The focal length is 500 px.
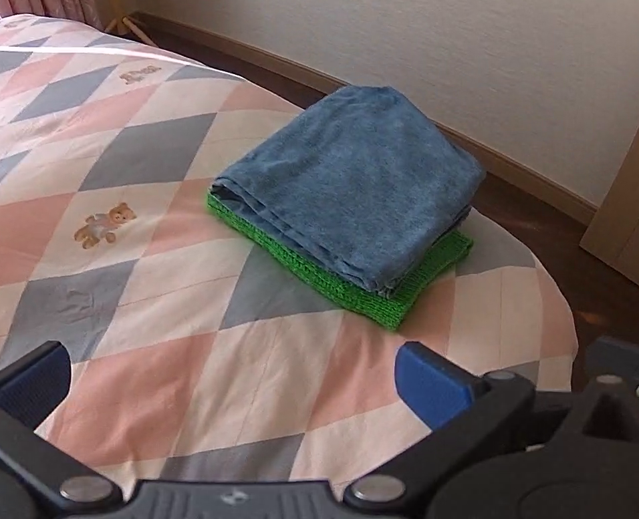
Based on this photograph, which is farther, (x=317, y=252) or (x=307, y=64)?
(x=307, y=64)

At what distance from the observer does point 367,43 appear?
157.7 cm

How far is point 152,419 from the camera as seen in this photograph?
44.4 centimetres

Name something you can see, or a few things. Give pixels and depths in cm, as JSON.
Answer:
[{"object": "blue folded garment", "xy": [350, 194], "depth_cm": 57.7}, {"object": "green knit", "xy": [389, 310], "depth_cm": 49.8}]

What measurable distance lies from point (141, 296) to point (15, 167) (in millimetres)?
304

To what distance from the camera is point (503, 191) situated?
5.075 feet

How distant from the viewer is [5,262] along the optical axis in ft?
1.739

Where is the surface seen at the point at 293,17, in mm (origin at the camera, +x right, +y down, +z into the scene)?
(-71, -869, 1661)

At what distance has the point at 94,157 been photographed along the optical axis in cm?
64.0

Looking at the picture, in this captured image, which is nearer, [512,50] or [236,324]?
[236,324]

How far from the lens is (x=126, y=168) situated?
63.8 cm

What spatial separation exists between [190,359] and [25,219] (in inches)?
11.86

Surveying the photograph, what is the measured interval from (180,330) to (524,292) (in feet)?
1.306

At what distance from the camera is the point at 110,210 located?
1.960 ft

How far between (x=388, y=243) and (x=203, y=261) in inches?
8.20

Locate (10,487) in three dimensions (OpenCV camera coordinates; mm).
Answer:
(-41, 33, 55)

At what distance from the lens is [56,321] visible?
19.86 inches

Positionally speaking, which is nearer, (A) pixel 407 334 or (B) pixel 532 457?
(B) pixel 532 457
